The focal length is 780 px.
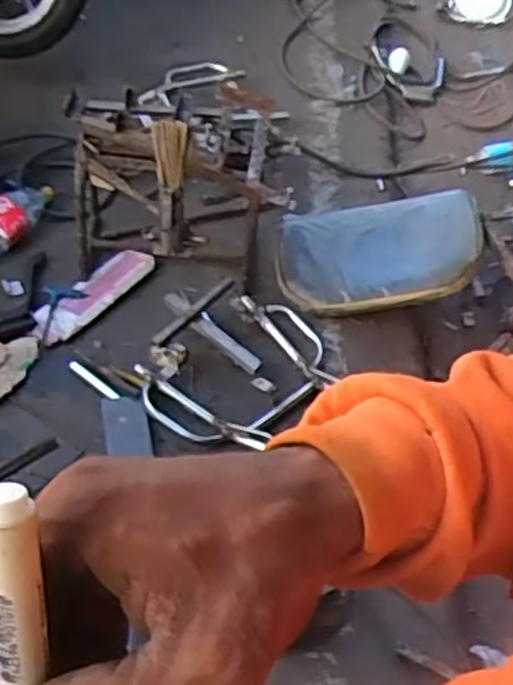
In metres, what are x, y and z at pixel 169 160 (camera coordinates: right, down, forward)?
(-0.169, -0.351, 1.594)

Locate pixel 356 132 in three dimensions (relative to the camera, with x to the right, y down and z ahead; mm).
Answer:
(309, -632, 2471)

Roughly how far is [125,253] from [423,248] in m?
0.704

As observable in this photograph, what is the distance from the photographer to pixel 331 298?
1839mm

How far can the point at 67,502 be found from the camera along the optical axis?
216 mm

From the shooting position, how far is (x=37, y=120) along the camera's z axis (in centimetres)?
229.9

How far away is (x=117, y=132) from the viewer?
69.37 inches

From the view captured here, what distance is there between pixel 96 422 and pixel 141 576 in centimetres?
144.3

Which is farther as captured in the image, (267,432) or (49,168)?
(49,168)

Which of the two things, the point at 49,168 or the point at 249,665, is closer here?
the point at 249,665

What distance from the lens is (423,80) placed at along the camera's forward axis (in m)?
2.779

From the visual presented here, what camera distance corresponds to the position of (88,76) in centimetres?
237.0

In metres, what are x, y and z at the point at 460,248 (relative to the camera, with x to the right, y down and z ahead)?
(0.467, -0.212, 1.808)

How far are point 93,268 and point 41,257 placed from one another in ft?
0.388

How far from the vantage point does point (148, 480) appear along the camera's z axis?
228 mm

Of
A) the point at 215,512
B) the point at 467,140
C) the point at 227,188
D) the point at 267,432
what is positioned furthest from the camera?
the point at 467,140

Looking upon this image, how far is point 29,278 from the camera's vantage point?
6.040ft

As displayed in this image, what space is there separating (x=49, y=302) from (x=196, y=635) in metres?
1.657

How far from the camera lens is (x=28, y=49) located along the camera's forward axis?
228.1cm

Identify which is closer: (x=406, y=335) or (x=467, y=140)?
(x=406, y=335)

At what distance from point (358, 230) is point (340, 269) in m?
0.117

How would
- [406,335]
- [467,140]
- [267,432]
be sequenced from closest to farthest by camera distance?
[267,432] < [406,335] < [467,140]

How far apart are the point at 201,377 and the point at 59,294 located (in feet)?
1.292
